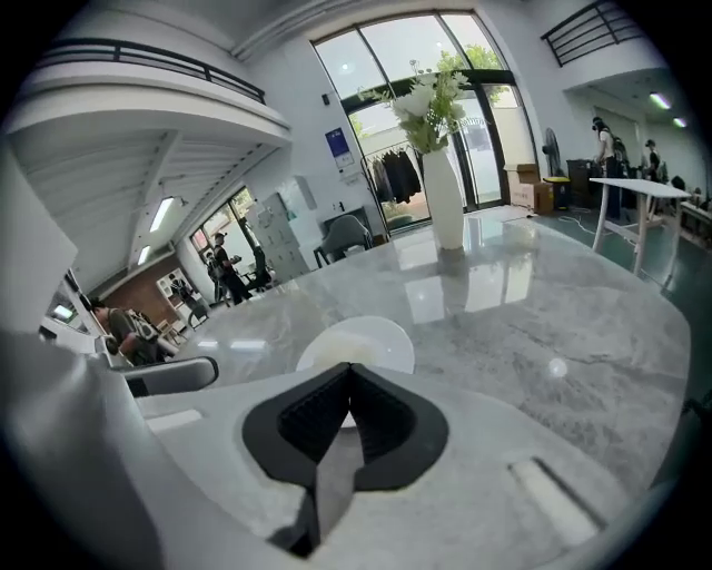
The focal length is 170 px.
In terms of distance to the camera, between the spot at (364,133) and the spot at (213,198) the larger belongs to the spot at (213,198).
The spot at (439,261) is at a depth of 0.3 metres.
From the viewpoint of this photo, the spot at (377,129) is 2.4 metres away.
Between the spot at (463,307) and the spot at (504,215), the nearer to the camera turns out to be the spot at (463,307).
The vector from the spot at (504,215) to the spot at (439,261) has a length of 3.2 metres.
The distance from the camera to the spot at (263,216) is 2.9 metres.
